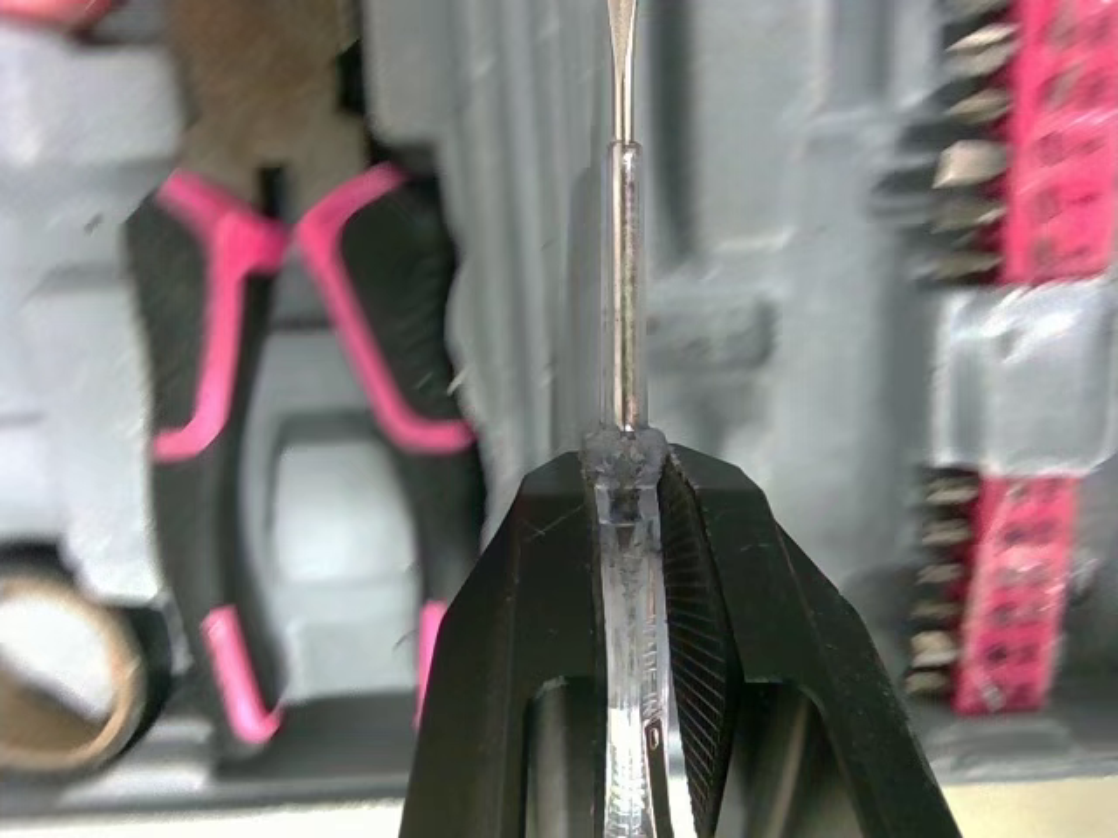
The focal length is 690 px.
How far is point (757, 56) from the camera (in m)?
0.100
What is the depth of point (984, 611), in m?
0.118
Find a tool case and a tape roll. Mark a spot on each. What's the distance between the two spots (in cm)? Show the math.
Tool case: at (821, 367), depth: about 11.9 cm
Tape roll: at (72, 659), depth: about 12.4 cm
Gap in the image plane: about 14.6 cm
Depth gap = 12.4 - 11.9 = 0.5 cm
Straight-line distance = sqrt(gap in the image plane^2 + depth gap^2) = sqrt(14.6^2 + 0.5^2) = 14.6 cm
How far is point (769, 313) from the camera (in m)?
0.116
